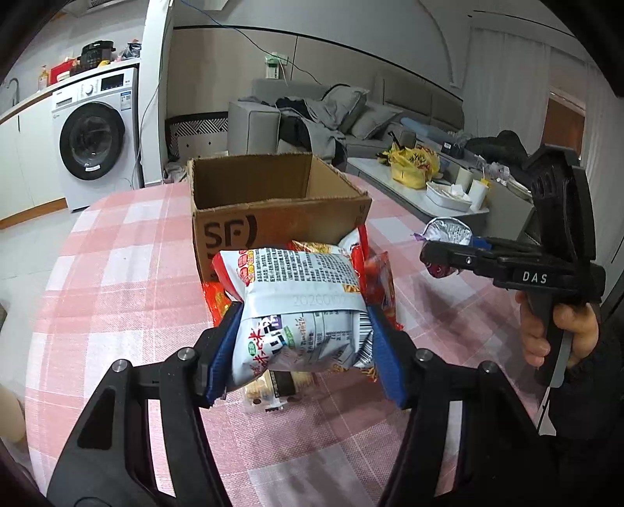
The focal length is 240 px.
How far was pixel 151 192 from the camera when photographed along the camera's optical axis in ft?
1.89

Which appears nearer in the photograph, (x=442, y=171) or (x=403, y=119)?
(x=442, y=171)

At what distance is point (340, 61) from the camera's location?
259.4cm

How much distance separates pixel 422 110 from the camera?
3504mm

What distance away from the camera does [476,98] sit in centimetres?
337.2

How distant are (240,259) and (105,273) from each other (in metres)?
0.40

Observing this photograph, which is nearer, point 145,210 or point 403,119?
point 145,210

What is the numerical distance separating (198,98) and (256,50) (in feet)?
2.97

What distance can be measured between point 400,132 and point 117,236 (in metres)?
2.76

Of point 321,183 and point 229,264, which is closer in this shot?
point 229,264

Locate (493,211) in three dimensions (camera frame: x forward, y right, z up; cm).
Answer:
(135.6, 138.3, 24.4)

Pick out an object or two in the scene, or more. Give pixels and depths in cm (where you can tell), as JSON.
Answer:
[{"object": "small biscuit pack", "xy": [273, 390]}, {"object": "open cardboard box", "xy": [273, 211], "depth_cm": 32.3}, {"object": "pink checked table", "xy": [129, 254], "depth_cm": 38.2}]

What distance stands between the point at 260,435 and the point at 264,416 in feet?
0.08

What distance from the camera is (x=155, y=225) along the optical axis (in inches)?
18.36

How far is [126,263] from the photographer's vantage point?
14.27 inches

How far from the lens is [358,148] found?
2.18m

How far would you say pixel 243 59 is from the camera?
84.61 inches

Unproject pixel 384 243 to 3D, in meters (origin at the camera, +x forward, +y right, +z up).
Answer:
(0.519, 0.177, 0.002)
